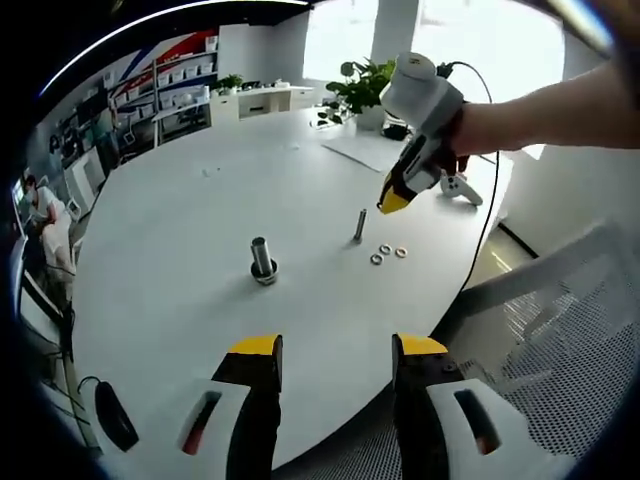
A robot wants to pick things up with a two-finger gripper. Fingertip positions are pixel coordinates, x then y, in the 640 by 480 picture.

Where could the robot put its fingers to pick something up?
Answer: [[238, 268], [286, 253]]

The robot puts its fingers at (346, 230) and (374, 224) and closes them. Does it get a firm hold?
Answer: Yes

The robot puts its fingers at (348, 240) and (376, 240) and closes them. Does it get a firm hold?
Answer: No

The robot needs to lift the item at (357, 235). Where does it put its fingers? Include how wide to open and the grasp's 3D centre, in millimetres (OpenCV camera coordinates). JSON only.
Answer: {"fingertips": [[350, 235], [369, 219]], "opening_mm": 53, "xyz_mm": [41, -26, 326]}

